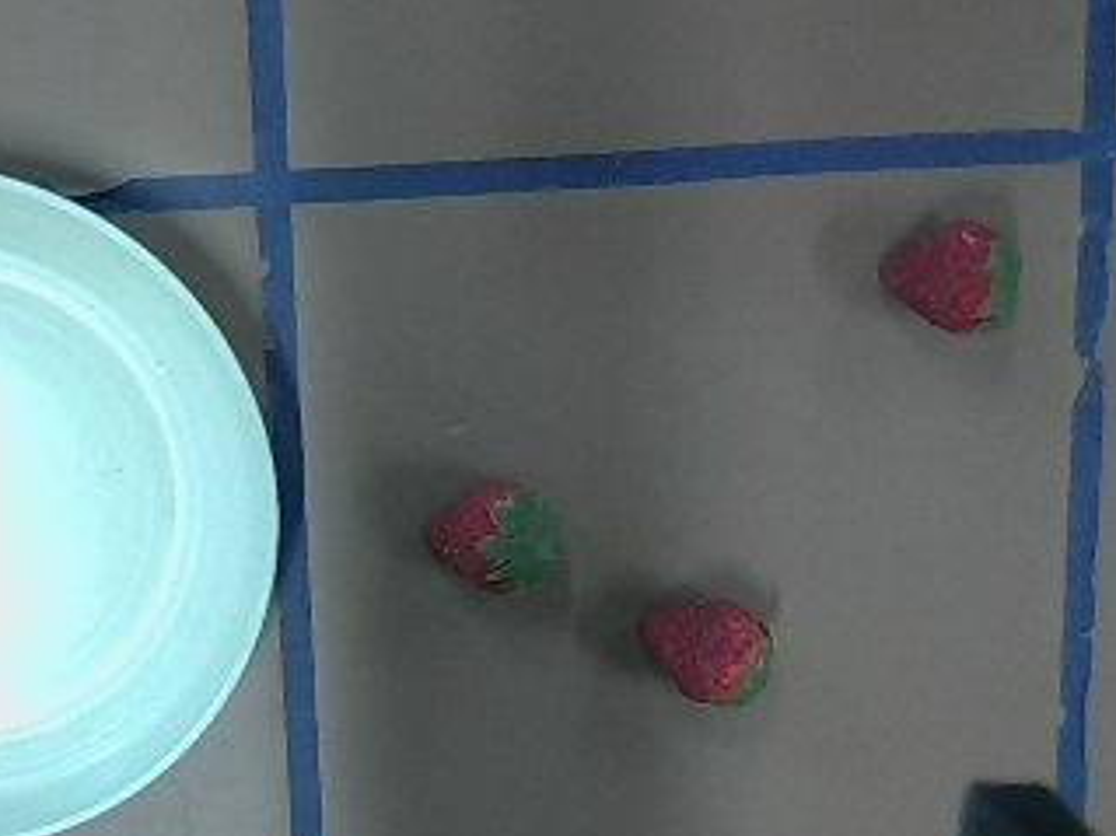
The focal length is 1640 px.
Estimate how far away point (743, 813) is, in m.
0.51
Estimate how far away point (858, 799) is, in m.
0.51
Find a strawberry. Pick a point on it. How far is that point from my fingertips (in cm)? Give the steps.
Where the fingertips would meet: at (464, 831), depth ≈ 15.9 cm
Strawberry: at (953, 274), depth ≈ 44.9 cm
Forward = object depth - fingertip depth = 44.9 - 15.9 = 29.0 cm
Right of the fingertips ≈ 15.5 cm
Down from the fingertips ≈ -8.2 cm
Straight-line distance = √(forward² + right² + down²) = √(29.0² + 15.5² + (-8.2)²) = 33.9 cm
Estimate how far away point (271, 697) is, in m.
0.50
